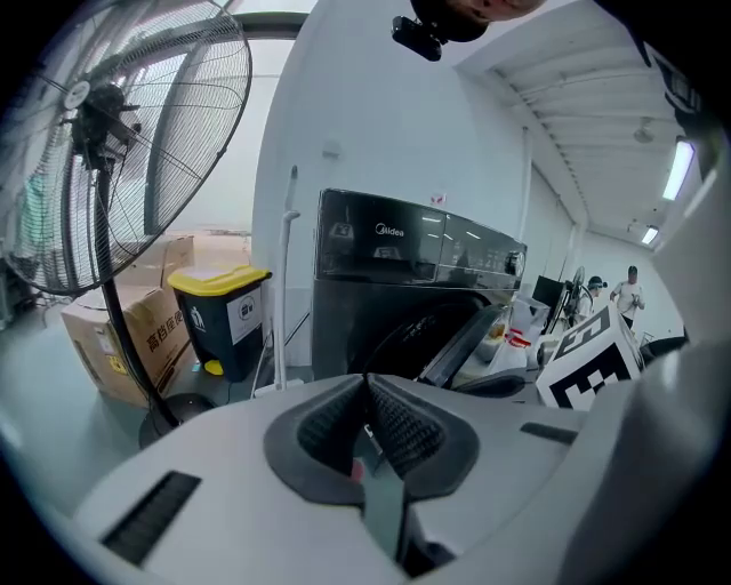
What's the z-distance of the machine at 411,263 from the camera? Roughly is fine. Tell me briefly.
0.29 m from the camera.
